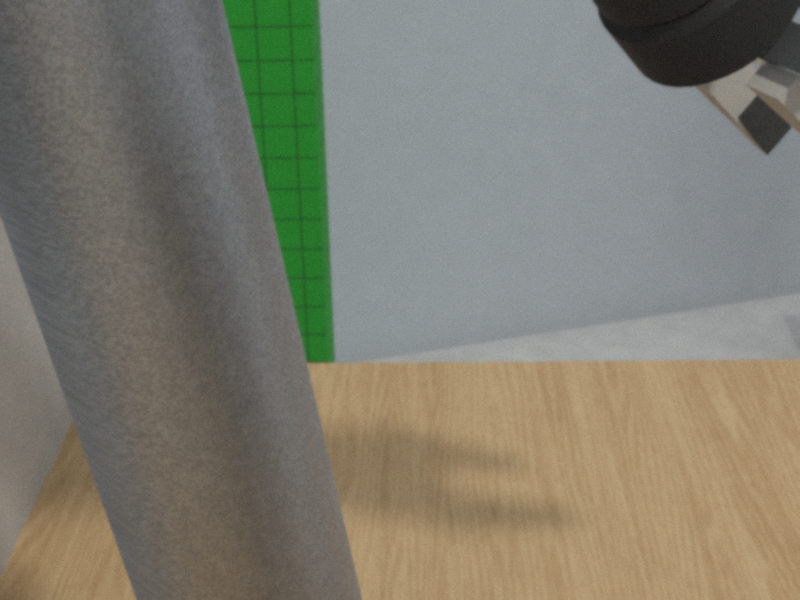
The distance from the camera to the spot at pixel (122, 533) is 0.451 metres.
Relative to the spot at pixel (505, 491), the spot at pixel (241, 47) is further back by 0.830 metres.
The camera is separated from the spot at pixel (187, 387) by 0.404 metres.
